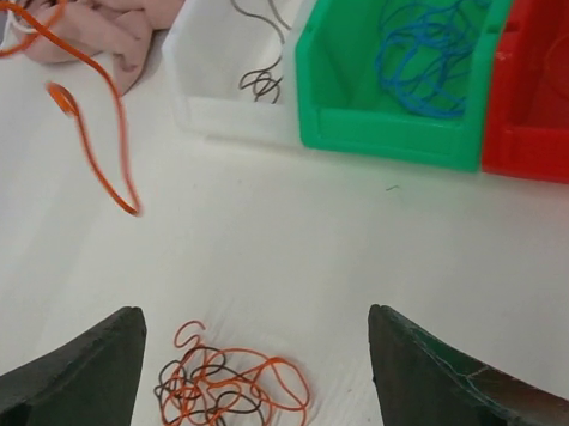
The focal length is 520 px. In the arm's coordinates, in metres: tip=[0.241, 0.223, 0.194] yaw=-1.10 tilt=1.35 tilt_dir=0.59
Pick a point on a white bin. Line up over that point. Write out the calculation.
White bin: pixel (224, 44)
Where the gripper would land: (399, 404)
Offset right in the image ≈ -0.103 m
Offset up in the image ≈ 0.290 m
Image right, in the arm's axes = (cos(yaw), sin(yaw)) = (cos(-1.10), sin(-1.10)) = (0.454, -0.891)
Image up, in the arm's axes = (-sin(yaw), cos(yaw)) = (0.891, 0.454)
Move = offset right × image right + offset up × image up = -0.103 × (0.454, -0.891) + 0.290 × (0.891, 0.454) = (0.212, 0.223) m
Goal = tip + move = (0.241, 0.223) + (0.212, 0.223) = (0.453, 0.446) m
Distance to move = √(0.212² + 0.223²) = 0.308 m
Lined up before moving (within 0.02 m)? 0.308 ≥ 0.02, so no
